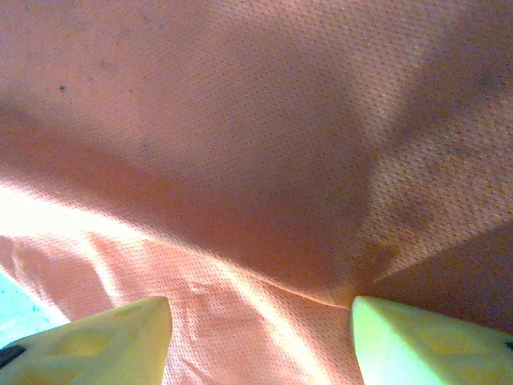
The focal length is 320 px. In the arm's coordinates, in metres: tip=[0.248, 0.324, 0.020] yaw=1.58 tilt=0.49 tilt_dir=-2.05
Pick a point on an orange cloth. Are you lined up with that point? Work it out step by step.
Orange cloth: at (264, 162)
Going straight down, the gripper lands at: (271, 300)
Error right in the picture ~ -0.005 m
Error up in the picture ~ 0.043 m
Picture right, in the arm's axes = (cos(yaw), sin(yaw)) = (cos(1.58), sin(1.58)) = (-0.009, 1.000)
Picture up, in the arm's axes = (-sin(yaw), cos(yaw)) = (-1.000, -0.009)
Move = error right * picture right + error up * picture up = -0.005 * (-0.009, 1.000) + 0.043 * (-1.000, -0.009) = (-0.043, -0.005) m
New position = tip + move = (0.248, 0.324) + (-0.043, -0.005) = (0.205, 0.319) m
Distance to move = sqrt((-0.043)**2 + (-0.005)**2) = 0.043 m
Lined up (within 0.02 m)? 0.043 >= 0.02, so no
